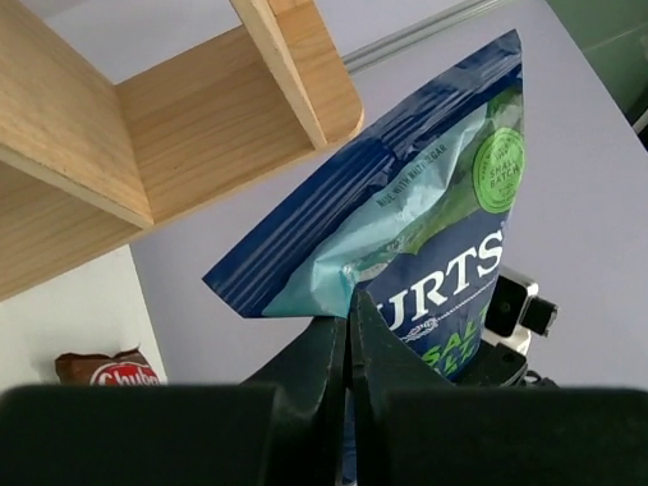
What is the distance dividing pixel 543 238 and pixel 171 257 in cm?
70.9

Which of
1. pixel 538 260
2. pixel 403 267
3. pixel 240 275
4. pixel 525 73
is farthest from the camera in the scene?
pixel 525 73

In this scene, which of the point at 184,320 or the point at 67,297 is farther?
the point at 184,320

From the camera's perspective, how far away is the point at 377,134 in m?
0.147

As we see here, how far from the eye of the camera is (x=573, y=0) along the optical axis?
4.203 feet

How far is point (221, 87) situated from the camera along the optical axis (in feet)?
1.943

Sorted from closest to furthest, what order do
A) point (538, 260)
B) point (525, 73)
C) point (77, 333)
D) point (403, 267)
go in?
point (403, 267), point (77, 333), point (538, 260), point (525, 73)

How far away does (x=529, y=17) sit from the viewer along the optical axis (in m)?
0.944

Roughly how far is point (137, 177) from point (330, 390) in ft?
1.816

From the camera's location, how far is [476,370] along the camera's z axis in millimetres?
297

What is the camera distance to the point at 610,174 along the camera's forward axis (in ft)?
2.794

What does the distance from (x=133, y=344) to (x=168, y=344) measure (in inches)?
5.41

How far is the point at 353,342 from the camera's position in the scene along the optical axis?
0.334 ft

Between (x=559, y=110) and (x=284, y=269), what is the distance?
0.930m

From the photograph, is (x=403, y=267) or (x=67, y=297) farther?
(x=67, y=297)

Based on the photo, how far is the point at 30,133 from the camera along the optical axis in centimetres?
41.9

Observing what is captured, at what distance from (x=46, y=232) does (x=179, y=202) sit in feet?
0.550

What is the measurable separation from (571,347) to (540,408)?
2.927ft

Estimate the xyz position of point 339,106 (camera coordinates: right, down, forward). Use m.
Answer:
(0.018, -0.151, 0.553)

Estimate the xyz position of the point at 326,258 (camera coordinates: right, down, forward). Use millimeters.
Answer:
(1, 4, 126)

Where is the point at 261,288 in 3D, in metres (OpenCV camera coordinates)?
(-0.015, 0.011, 0.122)

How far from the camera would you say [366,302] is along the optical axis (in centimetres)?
12.9

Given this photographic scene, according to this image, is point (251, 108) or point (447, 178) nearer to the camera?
point (447, 178)
